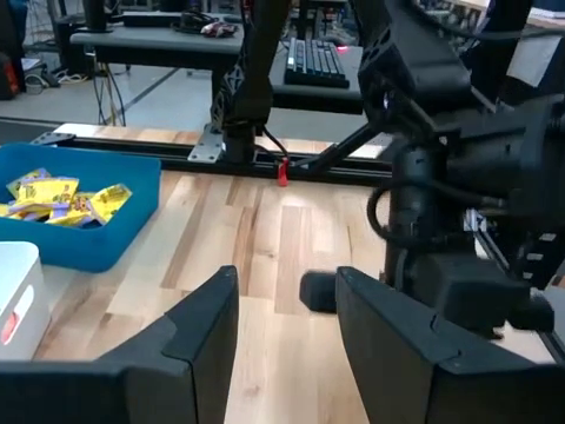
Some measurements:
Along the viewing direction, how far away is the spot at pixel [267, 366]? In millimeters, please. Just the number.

350

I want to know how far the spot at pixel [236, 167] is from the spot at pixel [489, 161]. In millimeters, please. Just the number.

457

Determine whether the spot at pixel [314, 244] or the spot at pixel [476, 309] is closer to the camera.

spot at pixel [476, 309]

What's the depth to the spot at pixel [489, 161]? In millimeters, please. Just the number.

248

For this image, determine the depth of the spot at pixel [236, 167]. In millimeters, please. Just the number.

652

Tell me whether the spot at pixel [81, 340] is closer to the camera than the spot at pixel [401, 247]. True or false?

false

